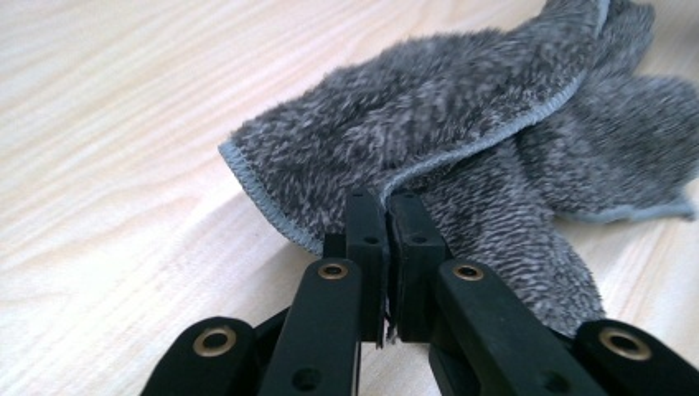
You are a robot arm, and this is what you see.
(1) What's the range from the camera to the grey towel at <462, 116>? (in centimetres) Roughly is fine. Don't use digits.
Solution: fourteen centimetres
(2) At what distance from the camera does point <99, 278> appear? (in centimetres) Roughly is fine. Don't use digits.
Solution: fourteen centimetres
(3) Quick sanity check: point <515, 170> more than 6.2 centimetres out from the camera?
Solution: yes
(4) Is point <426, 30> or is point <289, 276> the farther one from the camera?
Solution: point <426, 30>
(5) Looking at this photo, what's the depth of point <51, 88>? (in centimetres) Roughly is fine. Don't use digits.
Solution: nineteen centimetres
